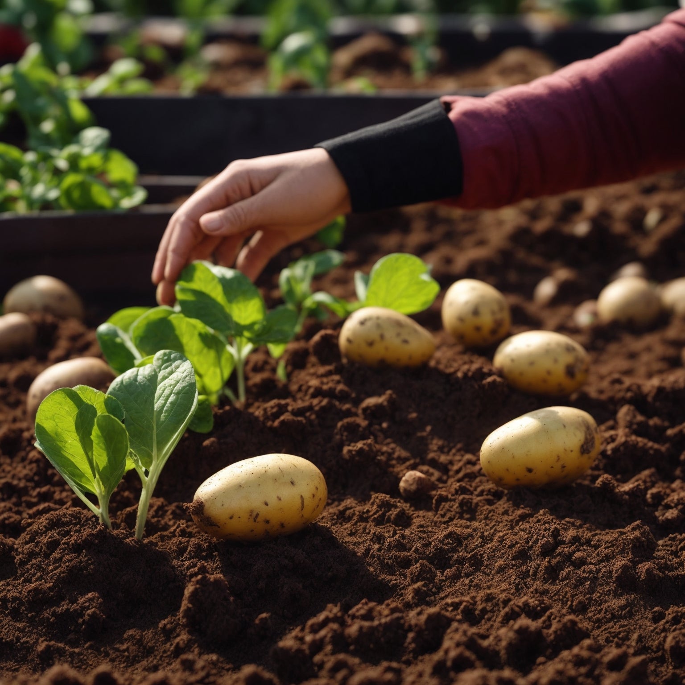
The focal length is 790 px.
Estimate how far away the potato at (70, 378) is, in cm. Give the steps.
Endpoints: (26, 410), (112, 370)
Physical span: about 26.4 cm
Apparent span = sqrt((112 - 26)^2 + (410 - 370)^2) = 95 px
Distance = focal length * physical span / apparent span = 790 * 26.4 / 95 = 219.5 cm
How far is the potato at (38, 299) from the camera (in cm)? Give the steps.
Endpoints: (3, 300), (83, 306)
Physical span: about 28.5 cm
Apparent span = sqrt((83 - 3)^2 + (306 - 300)^2) = 80 px
Distance = focal length * physical span / apparent span = 790 * 28.5 / 80 = 281.4 cm
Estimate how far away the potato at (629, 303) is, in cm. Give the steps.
Endpoints: (597, 301), (661, 301)
Physical span: about 23.5 cm
Apparent span = 661 - 597 = 64 px
Distance = focal length * physical span / apparent span = 790 * 23.5 / 64 = 290.1 cm
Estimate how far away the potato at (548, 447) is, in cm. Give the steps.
Endpoints: (480, 450), (600, 444)
Physical span: about 28.3 cm
Apparent span = sqrt((600 - 480)^2 + (450 - 444)^2) = 120 px
Distance = focal length * physical span / apparent span = 790 * 28.3 / 120 = 186.3 cm
